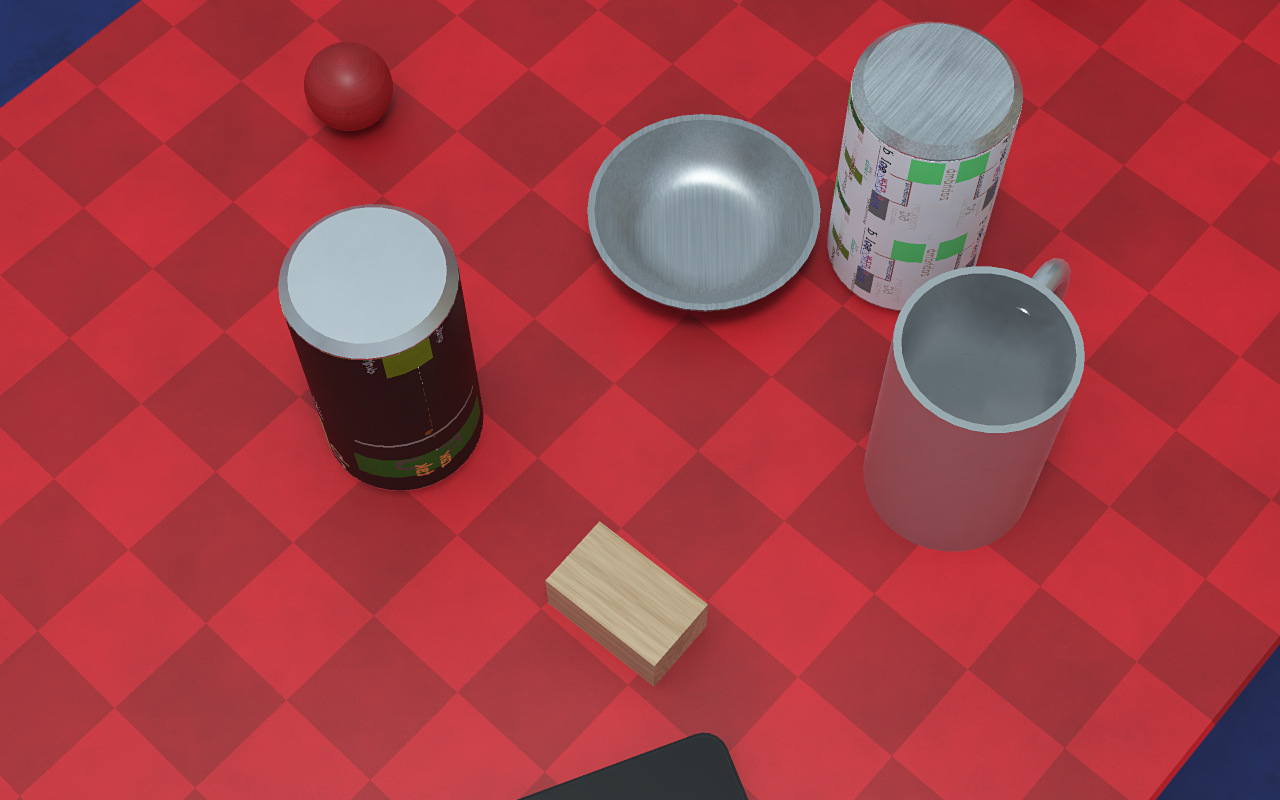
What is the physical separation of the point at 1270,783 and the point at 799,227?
82.8 cm

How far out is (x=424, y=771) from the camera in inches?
28.43

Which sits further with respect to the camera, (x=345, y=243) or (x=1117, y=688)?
(x=1117, y=688)

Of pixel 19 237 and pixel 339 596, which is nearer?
pixel 339 596

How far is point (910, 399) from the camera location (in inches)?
26.68

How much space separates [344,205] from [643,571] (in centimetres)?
23.1

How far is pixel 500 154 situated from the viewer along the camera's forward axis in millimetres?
854

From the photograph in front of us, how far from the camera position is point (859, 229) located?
0.772 metres

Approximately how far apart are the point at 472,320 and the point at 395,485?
88 mm

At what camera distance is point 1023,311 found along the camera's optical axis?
0.710 meters

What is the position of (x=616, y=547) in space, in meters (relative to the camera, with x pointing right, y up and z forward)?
(-0.009, -0.058, 0.738)

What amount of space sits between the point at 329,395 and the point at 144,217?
18.6 centimetres

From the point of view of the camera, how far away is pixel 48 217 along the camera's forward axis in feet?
2.754

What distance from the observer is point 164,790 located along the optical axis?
71.9 cm

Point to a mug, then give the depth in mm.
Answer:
(977,375), 765 mm

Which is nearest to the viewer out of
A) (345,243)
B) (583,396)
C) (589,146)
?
(345,243)

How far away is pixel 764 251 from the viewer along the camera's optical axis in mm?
823

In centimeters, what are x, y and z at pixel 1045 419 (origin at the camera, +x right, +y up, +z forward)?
(14.5, -0.7, 66.9)

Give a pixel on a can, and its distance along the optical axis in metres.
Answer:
[384, 344], 0.670 metres
